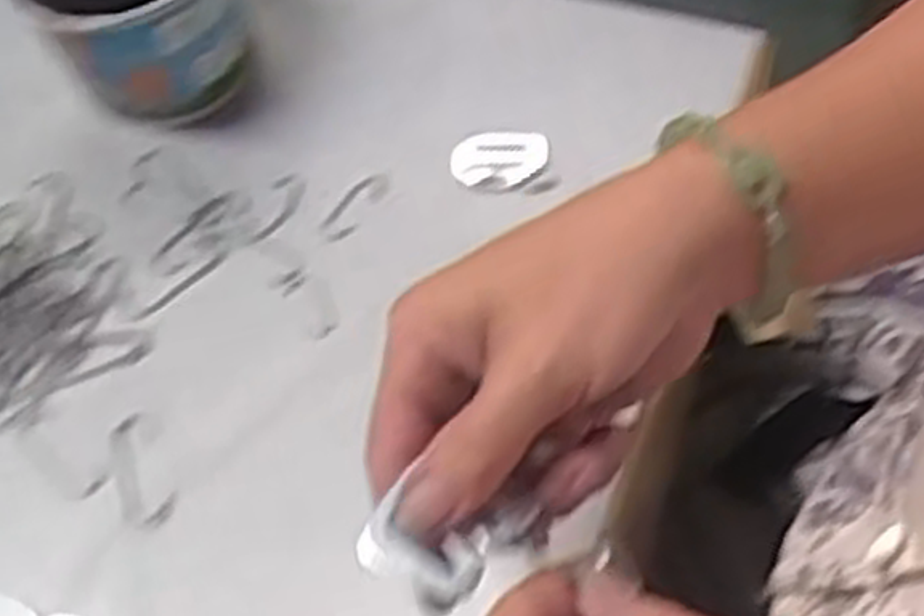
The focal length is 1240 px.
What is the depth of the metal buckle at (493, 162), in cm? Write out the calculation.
Endpoints: (448, 162), (549, 162)
True size ~ 4.2 cm
Apparent size = 549 - 448 = 101 px
Distance from the camera = focal length * true size / apparent size = 1240 * 4.2 / 101 = 51.6 cm
